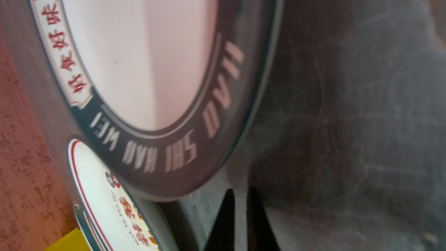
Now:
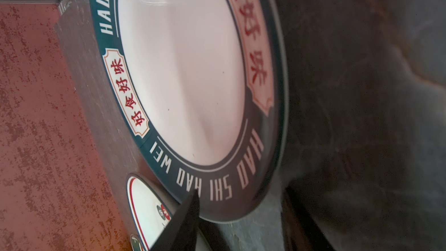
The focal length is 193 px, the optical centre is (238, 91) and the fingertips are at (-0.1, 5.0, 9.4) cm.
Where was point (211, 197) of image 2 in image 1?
[167, 168]
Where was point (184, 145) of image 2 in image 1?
[136, 109]
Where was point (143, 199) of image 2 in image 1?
[88, 165]
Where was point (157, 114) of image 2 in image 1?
[103, 76]
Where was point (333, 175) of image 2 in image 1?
[314, 148]
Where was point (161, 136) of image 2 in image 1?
[108, 104]
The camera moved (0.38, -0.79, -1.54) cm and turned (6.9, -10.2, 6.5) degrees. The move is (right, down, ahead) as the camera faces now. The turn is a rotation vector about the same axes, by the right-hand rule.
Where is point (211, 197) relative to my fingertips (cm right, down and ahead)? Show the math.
In image 1: (167, 168)
Lens distortion: small
Without the rotation = (167, 168) rotated by (-6.9, 10.2, -6.5) degrees = (211, 198)
Parallax in y = 198 - 197 = 1 px, too small to triangulate
Depth by eye ~ 10.7 cm
Right of the camera ~ -1.5 cm
Down from the camera ~ 5.5 cm
Offset = (right, down, depth) - fingertips = (-1.5, 5.5, 10.7) - (-0.1, 5.0, 9.4) = (-1.4, 0.5, 1.3) cm
If I closed now, would that point be between the fingertips? maybe
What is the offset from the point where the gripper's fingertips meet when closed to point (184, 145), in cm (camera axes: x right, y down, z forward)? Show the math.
In image 1: (136, 109)
Lens distortion: small
Without the rotation = (136, 109) rotated by (-6.9, 10.2, -6.5) degrees = (179, 140)
Parallax in x = 179 - 184 = -5 px, too small to triangulate
Depth by eye ~ 13.3 cm
Right of the camera ~ -3.7 cm
Down from the camera ~ 3.5 cm
Offset = (right, down, depth) - fingertips = (-3.7, 3.5, 13.3) - (-0.1, 5.0, 9.4) = (-3.6, -1.5, 3.9) cm
If I closed now, would that point be between the fingertips? no
